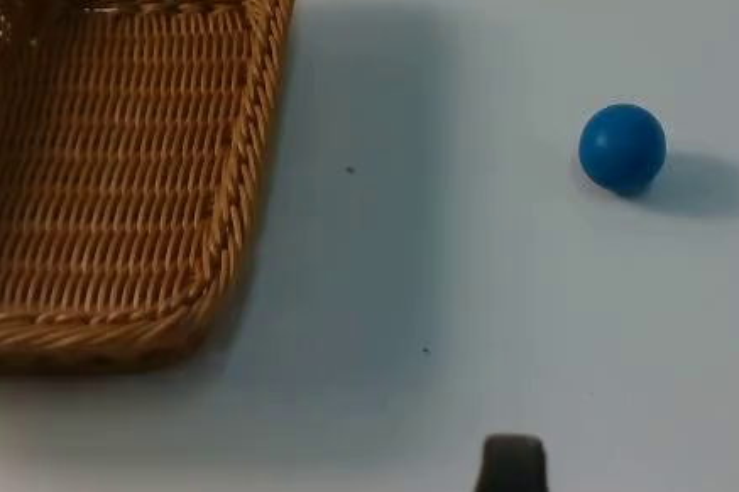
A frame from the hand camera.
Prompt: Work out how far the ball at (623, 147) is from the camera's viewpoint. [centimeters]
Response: About 49.6 centimeters.

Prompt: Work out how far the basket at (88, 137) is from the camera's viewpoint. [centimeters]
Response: About 54.4 centimeters.

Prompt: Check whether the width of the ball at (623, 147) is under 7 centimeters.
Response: yes

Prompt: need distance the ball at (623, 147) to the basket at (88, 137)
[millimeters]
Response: ~277 millimeters

